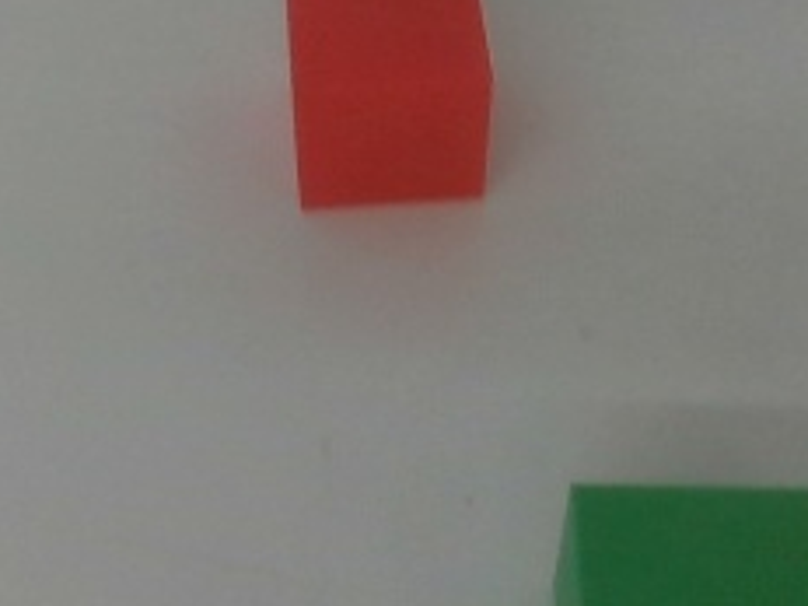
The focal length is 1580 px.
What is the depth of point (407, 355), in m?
0.407
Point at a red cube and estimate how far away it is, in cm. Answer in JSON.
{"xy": [383, 1], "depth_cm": 41.6}
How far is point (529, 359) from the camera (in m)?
0.405
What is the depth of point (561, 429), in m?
0.392
